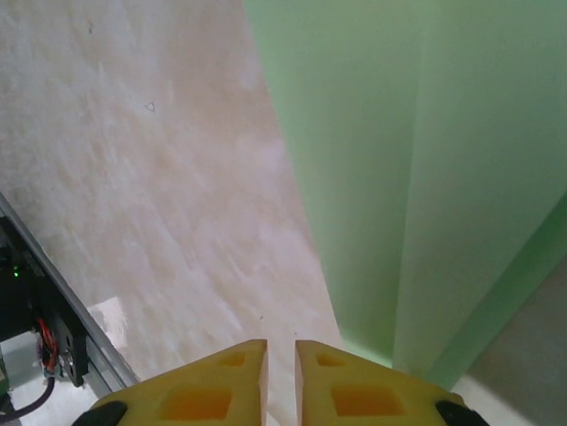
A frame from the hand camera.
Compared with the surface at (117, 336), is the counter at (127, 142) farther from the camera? no
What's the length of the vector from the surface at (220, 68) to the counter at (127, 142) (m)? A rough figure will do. My estimate is 0.08 m.
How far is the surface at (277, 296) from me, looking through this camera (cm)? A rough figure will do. Close to 14 cm.
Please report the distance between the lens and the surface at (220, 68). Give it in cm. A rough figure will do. I'd estimate 13 cm.
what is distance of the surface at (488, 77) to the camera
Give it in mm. Close to 74 mm.
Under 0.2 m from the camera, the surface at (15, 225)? no
